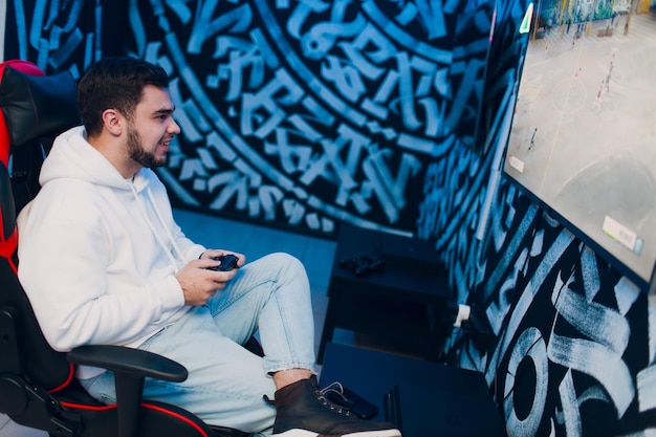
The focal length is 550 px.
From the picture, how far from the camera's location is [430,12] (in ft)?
11.9

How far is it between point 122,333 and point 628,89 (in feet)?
3.90

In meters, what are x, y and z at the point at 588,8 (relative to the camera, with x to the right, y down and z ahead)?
(0.57, -0.46, 1.21)

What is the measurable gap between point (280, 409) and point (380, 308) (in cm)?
135

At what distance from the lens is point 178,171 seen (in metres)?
4.04

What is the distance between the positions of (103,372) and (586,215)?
1125 millimetres

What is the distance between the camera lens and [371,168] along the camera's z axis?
3936 mm

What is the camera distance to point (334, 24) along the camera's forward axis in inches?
145

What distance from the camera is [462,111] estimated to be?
2693 mm

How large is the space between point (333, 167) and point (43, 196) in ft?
9.02

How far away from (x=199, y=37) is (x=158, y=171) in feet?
3.30

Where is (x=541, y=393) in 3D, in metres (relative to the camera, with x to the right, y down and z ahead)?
(0.50, 0.41, 1.30)

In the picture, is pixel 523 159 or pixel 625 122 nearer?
pixel 625 122

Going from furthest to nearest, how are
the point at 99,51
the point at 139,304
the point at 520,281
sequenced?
1. the point at 99,51
2. the point at 520,281
3. the point at 139,304

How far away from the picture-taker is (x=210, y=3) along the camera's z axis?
3.70 metres

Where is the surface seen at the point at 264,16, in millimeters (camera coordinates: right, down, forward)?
(-426, -1358, 3701)

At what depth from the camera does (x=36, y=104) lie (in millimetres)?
1322

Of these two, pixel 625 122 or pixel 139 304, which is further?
pixel 139 304

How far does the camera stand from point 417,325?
2533 millimetres

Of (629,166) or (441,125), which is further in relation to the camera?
(441,125)

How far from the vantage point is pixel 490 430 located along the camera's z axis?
1.33 m

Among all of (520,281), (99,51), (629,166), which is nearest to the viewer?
(629,166)

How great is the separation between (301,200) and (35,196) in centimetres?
266
